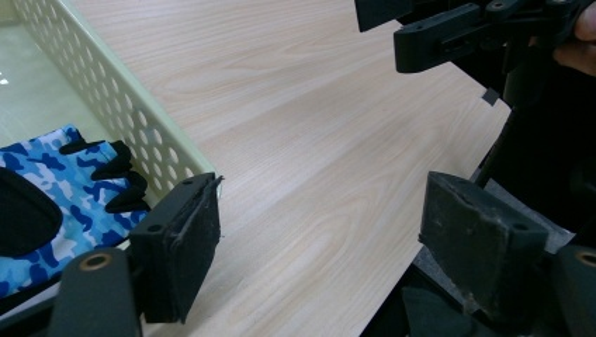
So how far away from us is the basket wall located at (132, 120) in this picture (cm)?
17.9
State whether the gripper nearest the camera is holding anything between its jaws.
No, the jaws are apart with nothing held between them.
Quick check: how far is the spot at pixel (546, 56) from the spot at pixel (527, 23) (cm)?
8.7
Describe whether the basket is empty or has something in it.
The basket has a blue camouflage-patterned fabric item with black parts in it.
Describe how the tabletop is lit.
The tabletop is fairly evenly lit by soft light.
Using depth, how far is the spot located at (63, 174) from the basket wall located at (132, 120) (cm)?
5.4
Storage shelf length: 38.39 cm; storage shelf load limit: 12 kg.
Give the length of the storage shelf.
38.39 cm
